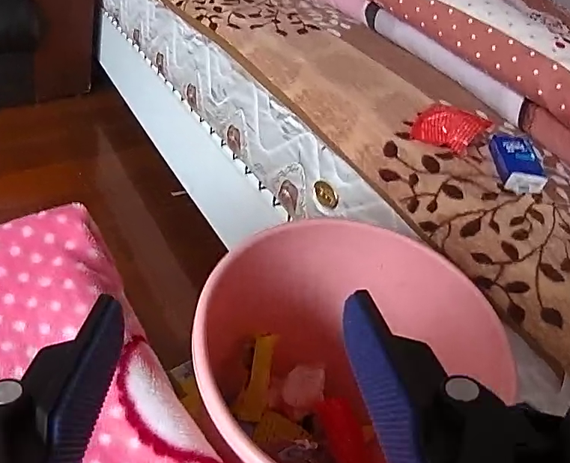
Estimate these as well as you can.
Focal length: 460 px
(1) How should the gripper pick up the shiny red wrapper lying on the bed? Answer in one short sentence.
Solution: Pinch it gently from above without catching the cover underneath.
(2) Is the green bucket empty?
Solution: The bucket is pink, and it has wrappers in it.
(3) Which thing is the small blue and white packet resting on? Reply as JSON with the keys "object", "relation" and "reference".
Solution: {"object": "small blue and white packet", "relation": "on", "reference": "brown leaf-patterned cover"}
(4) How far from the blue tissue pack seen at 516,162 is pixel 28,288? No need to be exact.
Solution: Estimated: 50cm.
